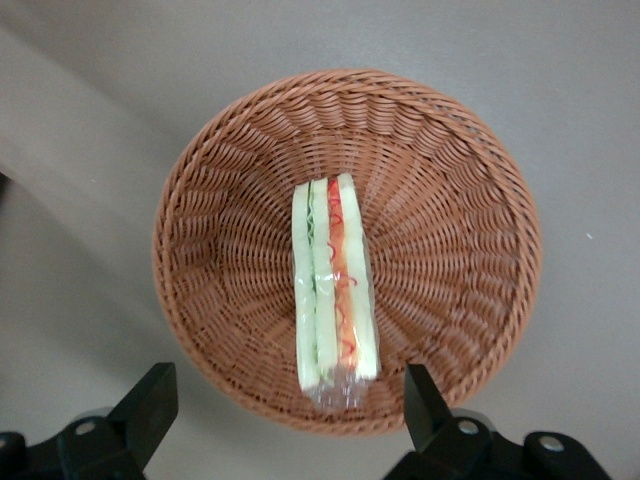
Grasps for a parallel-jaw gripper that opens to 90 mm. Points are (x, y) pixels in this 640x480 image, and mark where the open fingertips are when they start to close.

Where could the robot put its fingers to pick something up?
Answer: [[284, 332], [388, 318]]

